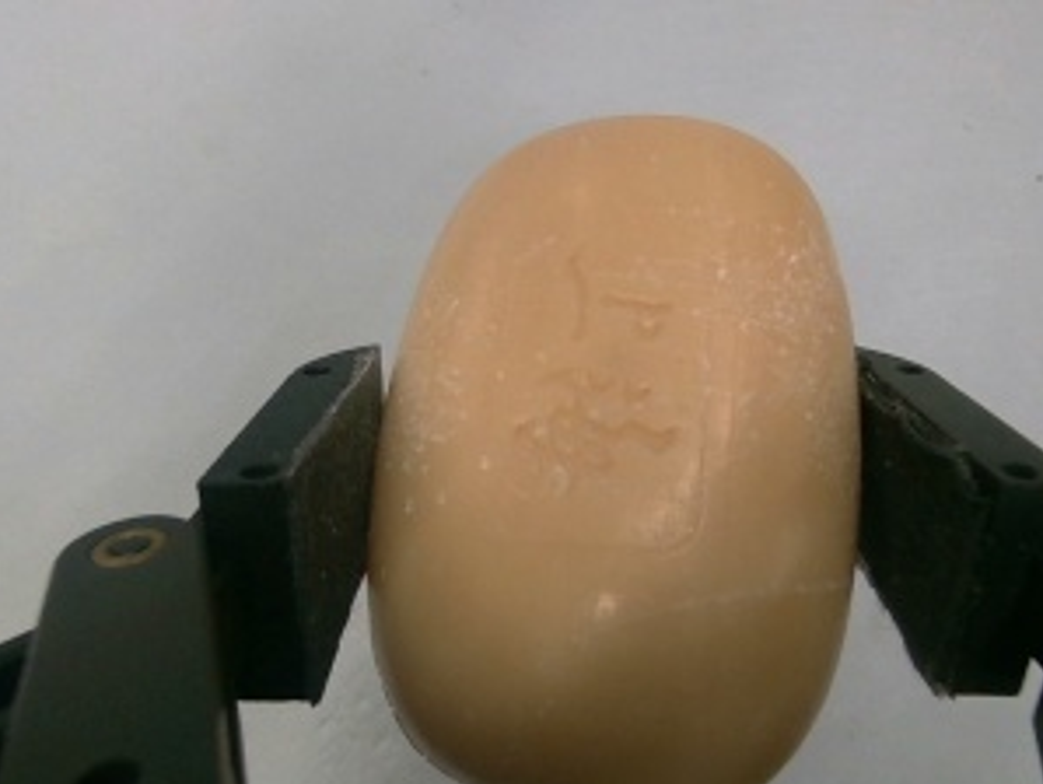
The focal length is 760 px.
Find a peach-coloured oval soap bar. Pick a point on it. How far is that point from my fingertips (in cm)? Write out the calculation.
Where the fingertips would meet: at (590, 387), depth ~ 10.8 cm
Peach-coloured oval soap bar: at (621, 456), depth ~ 7.5 cm
Forward = object depth - fingertip depth = 7.5 - 10.8 = -3.3 cm
Right of the fingertips ~ 0.2 cm
Down from the fingertips ~ 0.8 cm
Distance = sqrt(forward**2 + right**2 + down**2) = sqrt((-3.3)**2 + 0.2**2 + 0.8**2) = 3.4 cm
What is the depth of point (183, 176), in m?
0.180
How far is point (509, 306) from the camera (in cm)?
8.4
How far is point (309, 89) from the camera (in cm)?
18.3
